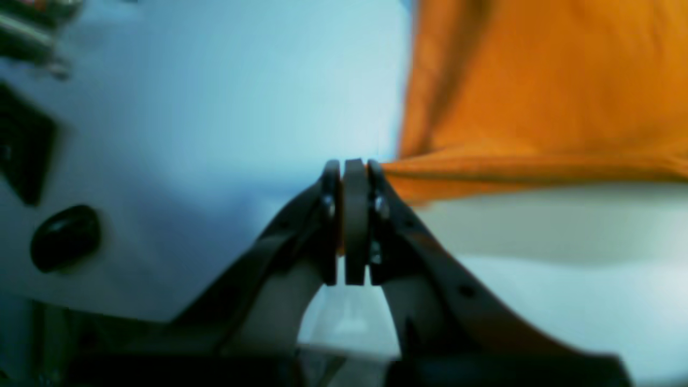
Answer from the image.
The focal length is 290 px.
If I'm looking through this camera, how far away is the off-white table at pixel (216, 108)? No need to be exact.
About 33 centimeters.
